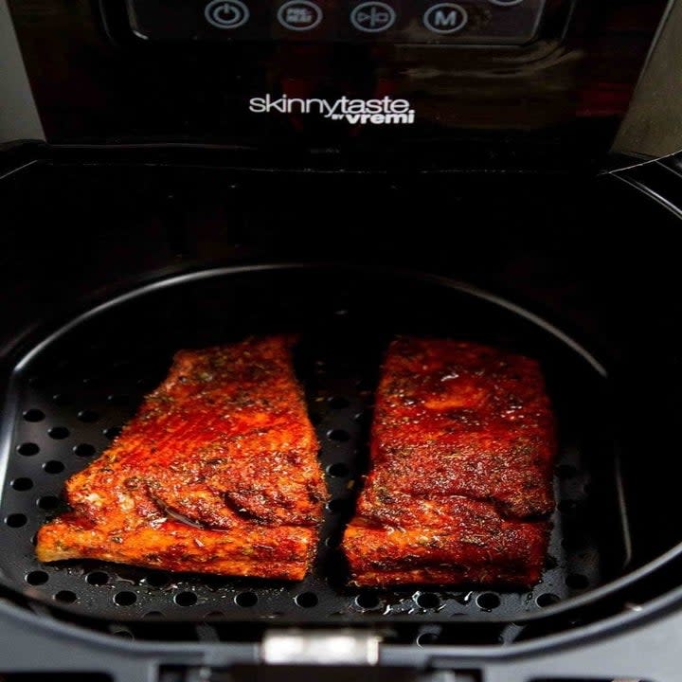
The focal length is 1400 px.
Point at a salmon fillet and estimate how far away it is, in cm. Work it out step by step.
Location: (204, 473)
Endpoints: (44, 561), (303, 410)
Size in pixels = √((303 − 44)² + (561 − 410)²) = 300 px
Actual size ≈ 10.5 cm
Distance from the camera = focal length × actual size / size in pixels = 1400 × 10.5 / 300 = 49.0 cm
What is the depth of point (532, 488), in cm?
48.9
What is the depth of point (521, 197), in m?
0.528
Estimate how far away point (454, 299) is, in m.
0.560
